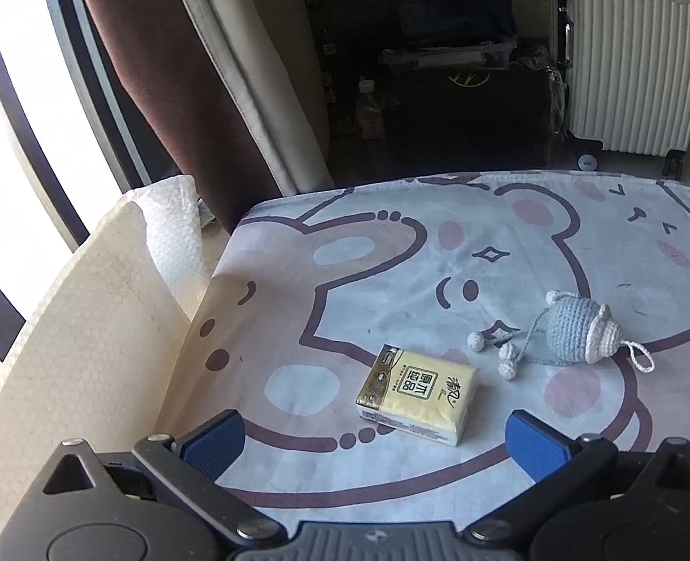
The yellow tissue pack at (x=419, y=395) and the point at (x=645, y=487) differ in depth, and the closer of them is the point at (x=645, y=487).
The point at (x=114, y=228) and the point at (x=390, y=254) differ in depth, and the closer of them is the point at (x=114, y=228).
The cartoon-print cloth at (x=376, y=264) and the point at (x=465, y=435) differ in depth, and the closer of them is the point at (x=465, y=435).
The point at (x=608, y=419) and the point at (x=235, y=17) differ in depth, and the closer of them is the point at (x=608, y=419).
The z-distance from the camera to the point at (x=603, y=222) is 0.382 m.
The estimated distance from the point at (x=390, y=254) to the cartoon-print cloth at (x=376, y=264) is 0.019 m.
